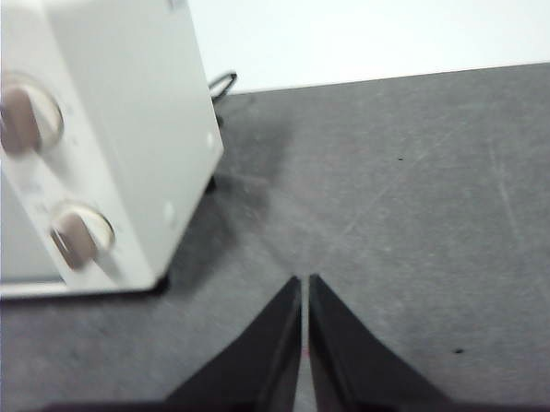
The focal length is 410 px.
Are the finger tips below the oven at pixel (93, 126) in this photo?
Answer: yes
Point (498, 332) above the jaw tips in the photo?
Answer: no
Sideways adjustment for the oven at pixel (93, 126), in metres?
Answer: 0.111 metres left
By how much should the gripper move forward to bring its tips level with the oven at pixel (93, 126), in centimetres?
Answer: 11.3 centimetres
